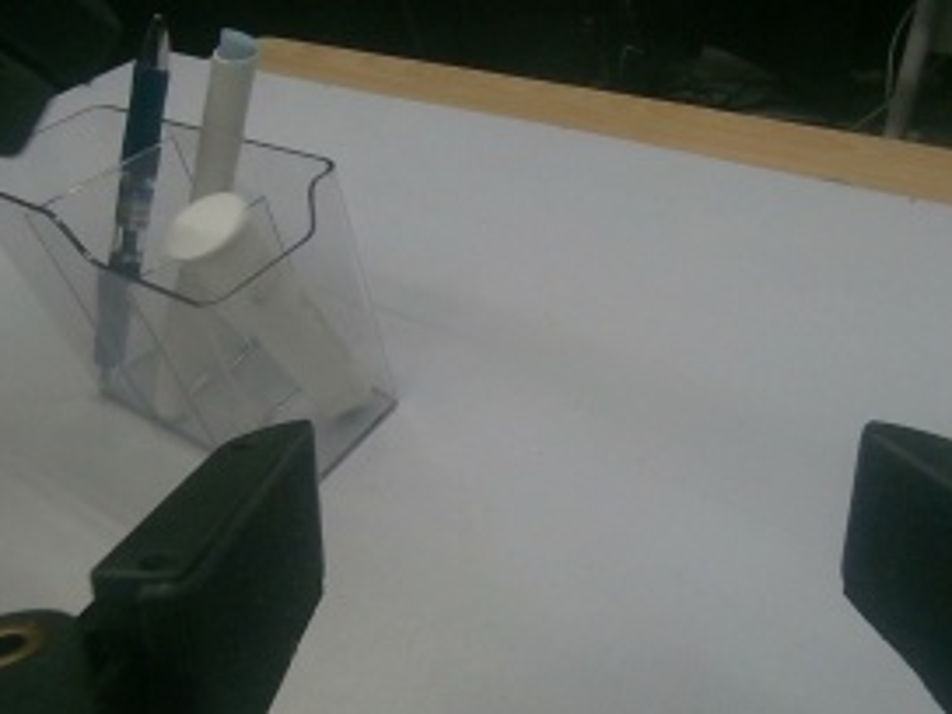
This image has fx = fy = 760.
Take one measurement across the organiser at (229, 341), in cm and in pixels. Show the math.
Physical size ≈ 16.0 cm
Edges: (103, 111), (340, 457)
Size in the image = sqrt((340 - 103)^2 + (457 - 111)^2) = 419 px
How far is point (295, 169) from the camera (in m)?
0.244
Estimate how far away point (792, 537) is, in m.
0.242
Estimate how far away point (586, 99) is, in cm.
53.4
